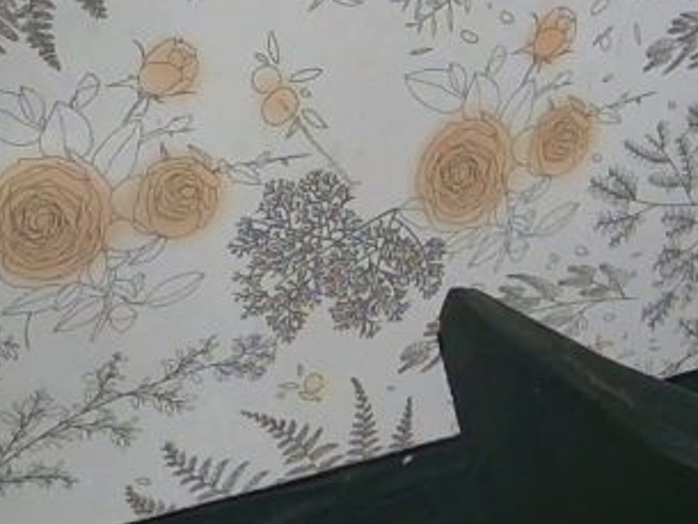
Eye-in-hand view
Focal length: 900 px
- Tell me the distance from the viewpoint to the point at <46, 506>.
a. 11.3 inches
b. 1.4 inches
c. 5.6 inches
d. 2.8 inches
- a
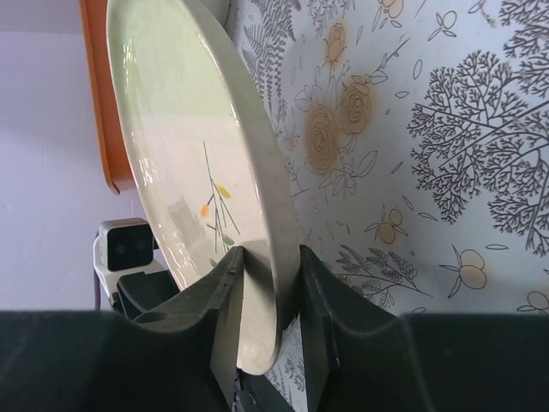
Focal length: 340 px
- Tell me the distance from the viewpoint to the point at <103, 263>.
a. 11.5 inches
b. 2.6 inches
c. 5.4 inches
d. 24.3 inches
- a
